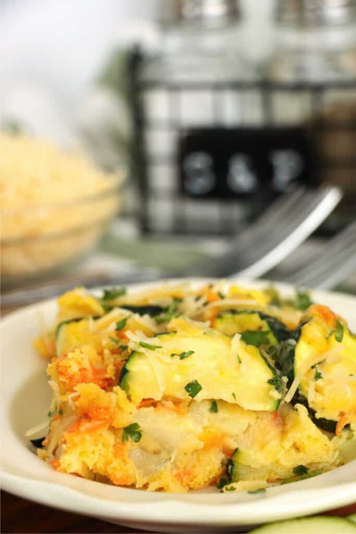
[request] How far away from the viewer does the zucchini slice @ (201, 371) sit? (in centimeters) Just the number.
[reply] 27.3
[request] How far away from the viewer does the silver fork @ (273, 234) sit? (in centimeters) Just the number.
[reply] 48.2
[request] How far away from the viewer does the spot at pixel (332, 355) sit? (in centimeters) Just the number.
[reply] 28.0
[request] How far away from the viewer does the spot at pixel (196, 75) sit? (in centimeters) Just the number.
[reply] 59.1
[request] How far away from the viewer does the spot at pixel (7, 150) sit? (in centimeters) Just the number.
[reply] 51.0
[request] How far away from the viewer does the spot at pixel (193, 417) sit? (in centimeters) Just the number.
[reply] 27.4
